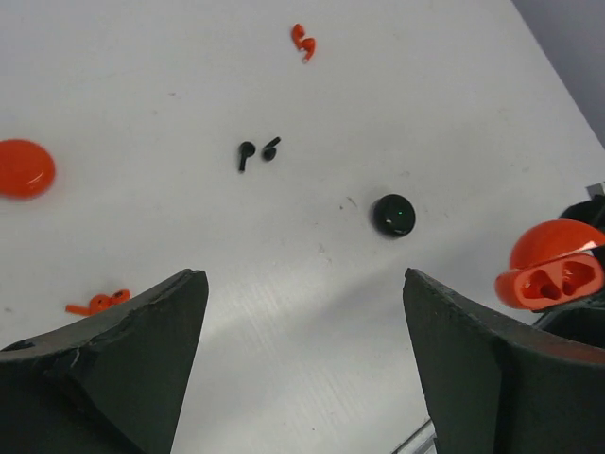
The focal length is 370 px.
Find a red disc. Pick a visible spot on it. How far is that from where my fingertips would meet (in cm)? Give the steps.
Where the fingertips would meet: at (303, 275), depth ~ 14.9 cm
Red disc: at (25, 165), depth ~ 29.1 cm
Forward = object depth - fingertip depth = 29.1 - 14.9 = 14.2 cm
Right of the fingertips ~ -22.0 cm
Down from the fingertips ~ -7.0 cm
Straight-line distance = sqrt(forward**2 + right**2 + down**2) = sqrt(14.2**2 + (-22.0)**2 + (-7.0)**2) = 27.1 cm
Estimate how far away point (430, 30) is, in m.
0.538
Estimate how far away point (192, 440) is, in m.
0.295
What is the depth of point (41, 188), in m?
0.297
